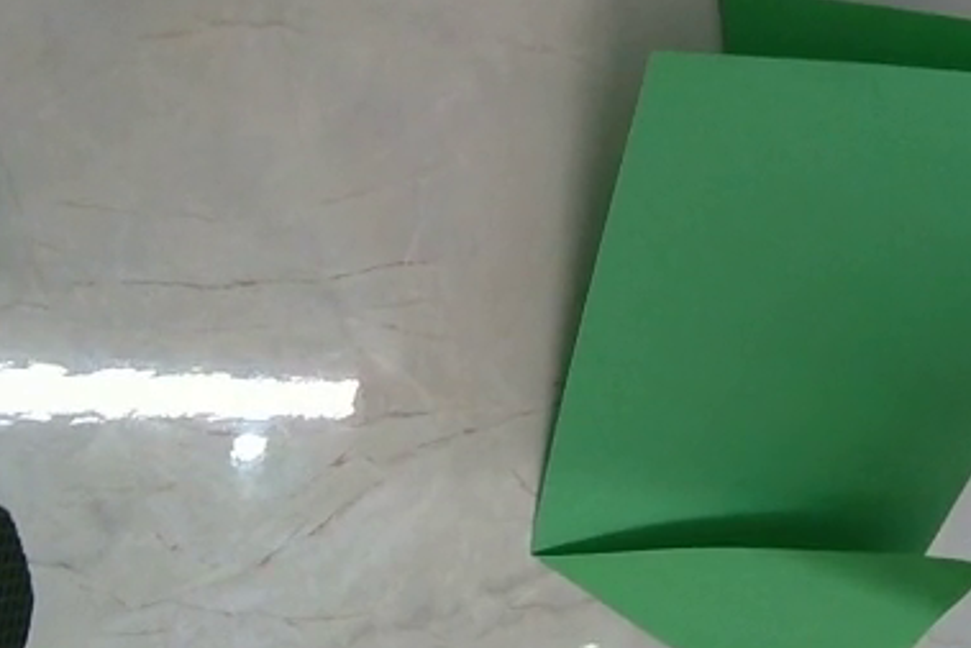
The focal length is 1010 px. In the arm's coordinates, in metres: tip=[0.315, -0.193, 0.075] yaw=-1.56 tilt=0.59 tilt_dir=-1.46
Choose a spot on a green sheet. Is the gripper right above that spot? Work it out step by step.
Green sheet: at (869, 198)
Where the gripper would land: (279, 304)
Gap right in the picture ≈ 0.089 m
Gap up in the picture ≈ 0.003 m
Picture right, in the arm's axes = (cos(yaw), sin(yaw)) = (cos(-1.56), sin(-1.56)) = (0.011, -1.000)
Picture up, in the arm's axes = (-sin(yaw), cos(yaw)) = (1.000, 0.011)
Move = gap right × picture right + gap up × picture up = 0.089 × (0.011, -1.000) + 0.003 × (1.000, 0.011) = (0.004, -0.089) m
Target = tip + move = (0.315, -0.193) + (0.004, -0.089) = (0.319, -0.282) m
Length of the move = √(0.004² + (-0.089)²) = 0.089 m
Lined up (within 0.02 m)? 0.089 ≥ 0.02, so no
